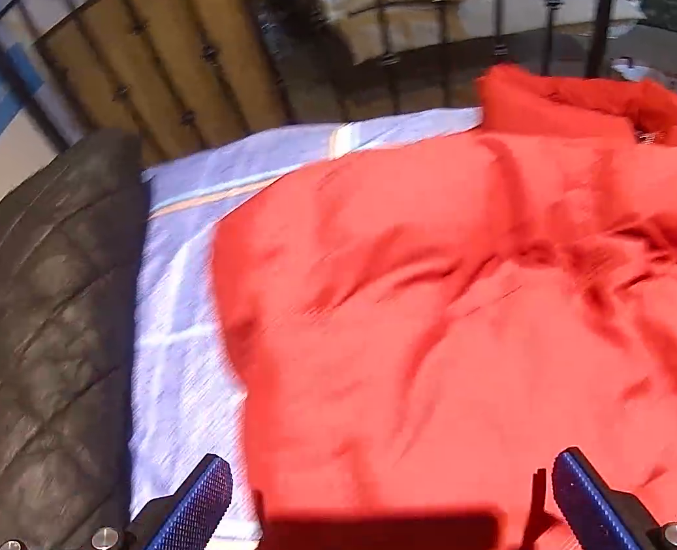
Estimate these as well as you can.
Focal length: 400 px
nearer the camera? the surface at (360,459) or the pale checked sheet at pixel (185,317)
the surface at (360,459)
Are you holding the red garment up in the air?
No, it is lying spread out.
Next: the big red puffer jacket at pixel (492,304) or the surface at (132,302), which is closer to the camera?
the big red puffer jacket at pixel (492,304)
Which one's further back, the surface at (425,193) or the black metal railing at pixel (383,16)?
the black metal railing at pixel (383,16)
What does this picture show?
It shows a red padded garment laid on a pale blue striped cloth beside a dark quilted item, with black metal bars behind.
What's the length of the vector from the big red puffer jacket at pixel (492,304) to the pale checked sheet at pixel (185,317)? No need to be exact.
27 centimetres
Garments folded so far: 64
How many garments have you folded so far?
I have folded 64 garments so far.
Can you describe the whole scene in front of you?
A bright red padded garment is spread out over a pale blue cloth with stripes, with a dark quilted item lying to the left. Black metal bars run along the back, and the two tips of my gripper show at the bottom. Strong light falls across the scene and casts dark shadows on the red fabric.
